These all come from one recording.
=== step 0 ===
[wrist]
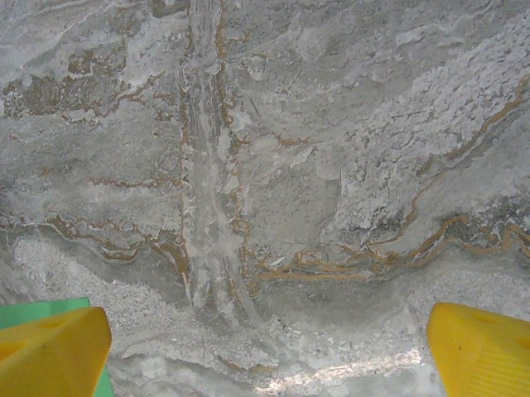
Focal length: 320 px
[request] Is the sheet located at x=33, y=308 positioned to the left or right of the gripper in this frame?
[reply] left
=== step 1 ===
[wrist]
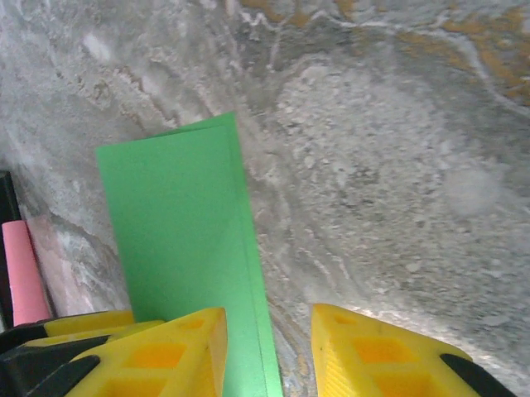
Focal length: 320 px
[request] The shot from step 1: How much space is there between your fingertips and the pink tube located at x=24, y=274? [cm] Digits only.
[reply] 39.6
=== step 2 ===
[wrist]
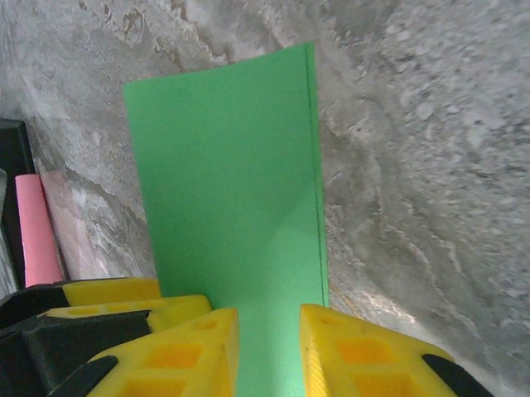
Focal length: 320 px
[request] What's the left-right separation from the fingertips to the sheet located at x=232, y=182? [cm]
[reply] 1.5 left
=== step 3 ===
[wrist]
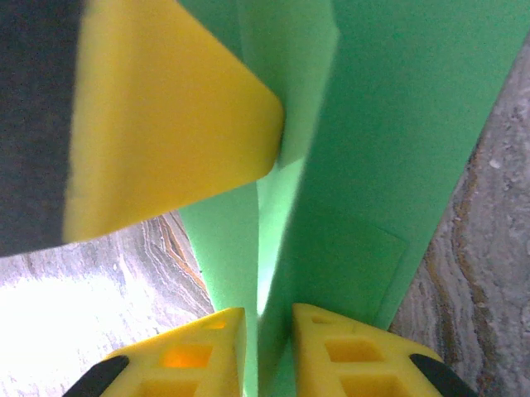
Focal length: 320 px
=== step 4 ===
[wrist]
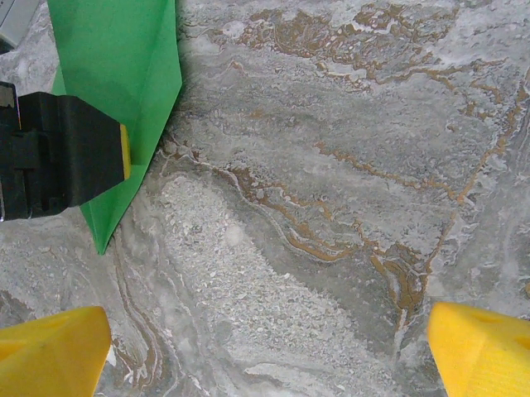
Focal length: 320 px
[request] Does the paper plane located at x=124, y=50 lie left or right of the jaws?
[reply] left
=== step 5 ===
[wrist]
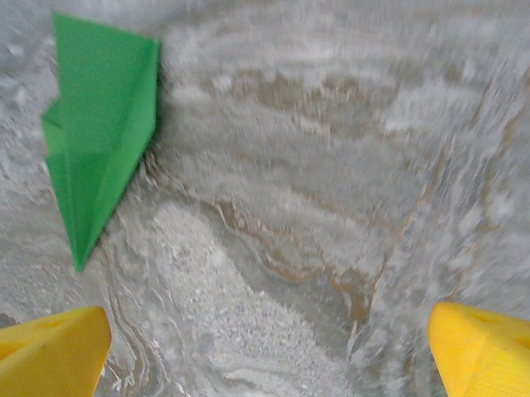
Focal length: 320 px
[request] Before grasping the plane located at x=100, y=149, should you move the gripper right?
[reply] nope
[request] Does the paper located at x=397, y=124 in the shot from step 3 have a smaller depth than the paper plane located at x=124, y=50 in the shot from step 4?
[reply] yep
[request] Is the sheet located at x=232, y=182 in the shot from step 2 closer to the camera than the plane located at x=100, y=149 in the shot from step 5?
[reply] yep
